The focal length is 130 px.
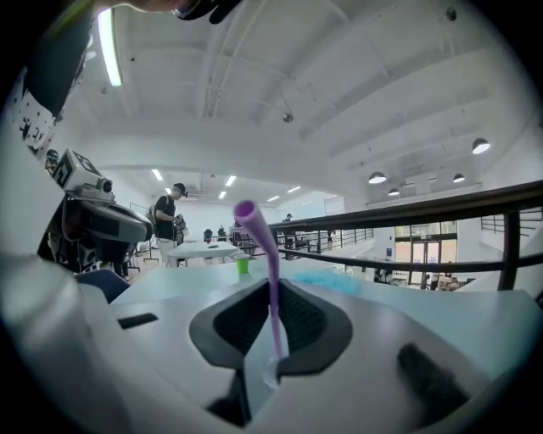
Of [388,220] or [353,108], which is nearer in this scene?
[388,220]

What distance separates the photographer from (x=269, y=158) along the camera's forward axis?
3194mm

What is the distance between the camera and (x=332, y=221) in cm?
64.1

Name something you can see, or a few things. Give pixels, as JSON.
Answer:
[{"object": "purple straw", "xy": [271, 285]}]

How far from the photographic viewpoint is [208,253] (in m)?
1.387

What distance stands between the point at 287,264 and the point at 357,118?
412.6 cm

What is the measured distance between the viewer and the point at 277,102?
2296 millimetres

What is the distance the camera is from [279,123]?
9.826ft

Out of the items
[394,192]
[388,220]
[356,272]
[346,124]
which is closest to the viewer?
[388,220]

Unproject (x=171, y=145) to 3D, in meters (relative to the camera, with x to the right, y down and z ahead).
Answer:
(-2.119, -1.480, 2.034)

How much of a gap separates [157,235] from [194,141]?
205.5 cm

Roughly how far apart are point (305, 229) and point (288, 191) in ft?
15.279

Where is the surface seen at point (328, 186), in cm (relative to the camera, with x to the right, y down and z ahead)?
(193.5, -108.0, 434.9)

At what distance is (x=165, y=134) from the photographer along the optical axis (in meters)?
1.940

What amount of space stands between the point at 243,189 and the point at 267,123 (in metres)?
3.011

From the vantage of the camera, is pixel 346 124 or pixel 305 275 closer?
pixel 305 275

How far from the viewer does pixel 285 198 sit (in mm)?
5546

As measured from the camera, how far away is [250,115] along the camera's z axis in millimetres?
2672
